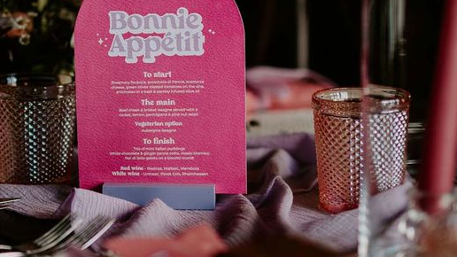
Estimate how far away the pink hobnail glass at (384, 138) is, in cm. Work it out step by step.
Opposite edges: (350, 87), (350, 210)
Real size ≈ 13.2 cm
Size in pixels = 210 - 87 = 123 px
Focal length ≈ 890 px
Depth = focal length * real size / size in pixels = 890 * 13.2 / 123 = 95.5 cm
